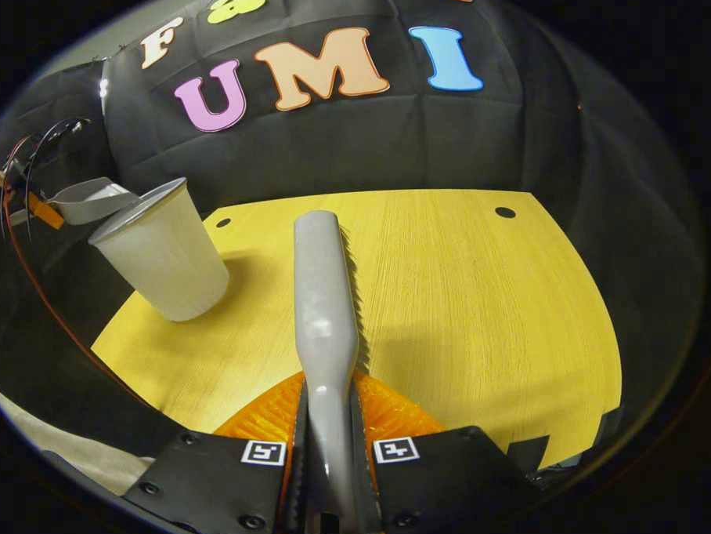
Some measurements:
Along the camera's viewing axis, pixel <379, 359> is 11.9 in out.
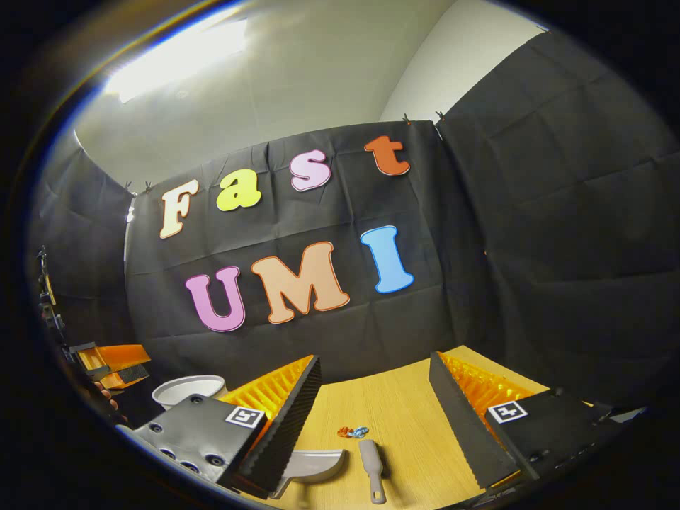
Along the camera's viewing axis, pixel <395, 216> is 40.5 in out.
